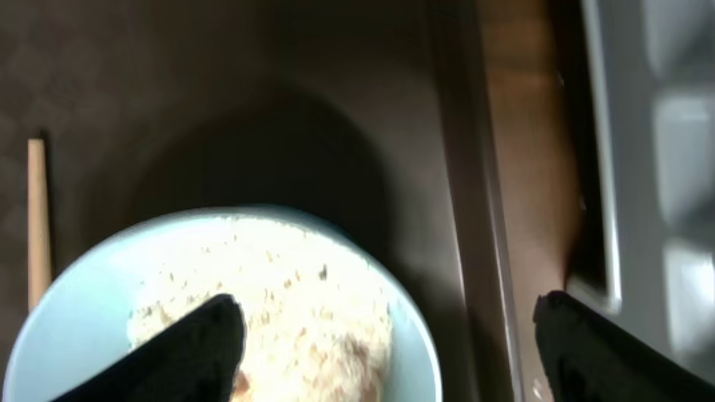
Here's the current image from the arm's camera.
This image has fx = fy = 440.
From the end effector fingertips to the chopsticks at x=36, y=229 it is 13.7 centimeters.
